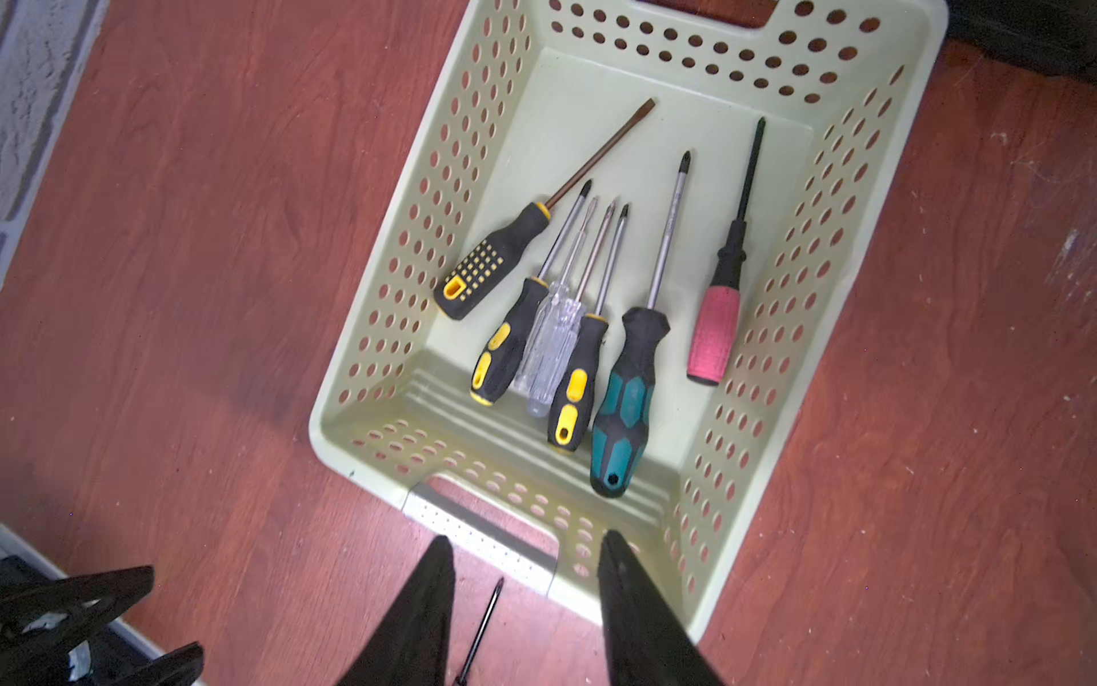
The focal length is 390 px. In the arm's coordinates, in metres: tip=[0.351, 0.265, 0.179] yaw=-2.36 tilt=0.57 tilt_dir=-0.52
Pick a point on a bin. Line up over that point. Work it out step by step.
Bin: pixel (593, 83)
Where the gripper would land: (577, 448)
Gap right in the picture ≈ 0.010 m
Gap up in the picture ≈ 0.231 m
Picture right, in the arm's axes = (cos(yaw), sin(yaw)) = (cos(-2.36), sin(-2.36)) = (-0.710, -0.704)
Picture up, in the arm's axes = (-sin(yaw), cos(yaw)) = (0.704, -0.710)
Move = gap right × picture right + gap up × picture up = 0.010 × (-0.710, -0.704) + 0.231 × (0.704, -0.710) = (0.156, -0.171) m
Target = tip + move = (0.351, 0.265) + (0.156, -0.171) = (0.507, 0.094) m
Distance to move = √(0.156² + (-0.171)²) = 0.231 m
Lined up before the move (within 0.02 m)? 0.231 ≥ 0.02, so no
